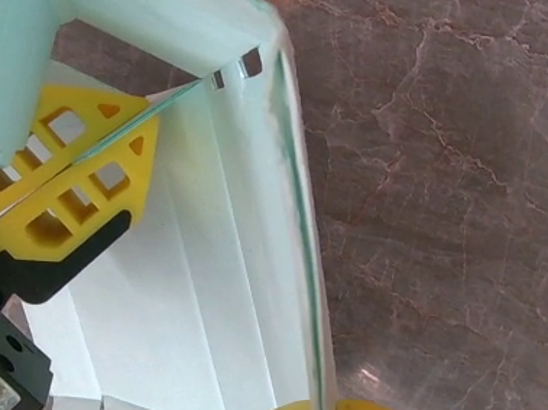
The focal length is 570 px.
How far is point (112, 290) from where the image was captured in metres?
0.280

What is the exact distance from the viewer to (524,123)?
22.2cm

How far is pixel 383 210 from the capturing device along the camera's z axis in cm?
24.9

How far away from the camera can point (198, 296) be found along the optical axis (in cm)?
25.1

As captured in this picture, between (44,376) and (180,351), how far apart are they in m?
0.097

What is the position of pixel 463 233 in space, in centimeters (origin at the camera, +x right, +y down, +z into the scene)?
(8.3, 1.2, 24.1)

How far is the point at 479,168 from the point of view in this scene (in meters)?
0.232

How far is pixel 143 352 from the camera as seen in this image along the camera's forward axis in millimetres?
287

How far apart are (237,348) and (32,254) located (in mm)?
109

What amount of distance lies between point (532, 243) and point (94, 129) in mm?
178

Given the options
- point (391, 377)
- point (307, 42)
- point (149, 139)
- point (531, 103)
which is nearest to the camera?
point (149, 139)

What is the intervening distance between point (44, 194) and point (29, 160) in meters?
0.011

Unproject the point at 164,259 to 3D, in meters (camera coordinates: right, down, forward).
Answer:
(-0.047, 0.024, 0.253)

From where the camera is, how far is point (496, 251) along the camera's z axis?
0.238 metres

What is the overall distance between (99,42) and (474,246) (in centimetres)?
19.5

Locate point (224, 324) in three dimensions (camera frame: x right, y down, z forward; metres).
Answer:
(-0.021, 0.052, 0.249)

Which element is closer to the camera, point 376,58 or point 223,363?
point 376,58

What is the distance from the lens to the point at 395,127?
9.41 inches

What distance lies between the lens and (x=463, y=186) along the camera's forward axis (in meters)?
0.236

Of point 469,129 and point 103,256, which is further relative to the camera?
point 103,256

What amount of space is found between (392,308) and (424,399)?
0.161ft

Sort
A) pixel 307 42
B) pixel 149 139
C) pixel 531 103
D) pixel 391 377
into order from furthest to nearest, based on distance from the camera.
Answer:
pixel 391 377, pixel 307 42, pixel 531 103, pixel 149 139

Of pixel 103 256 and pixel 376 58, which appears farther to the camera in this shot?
pixel 103 256
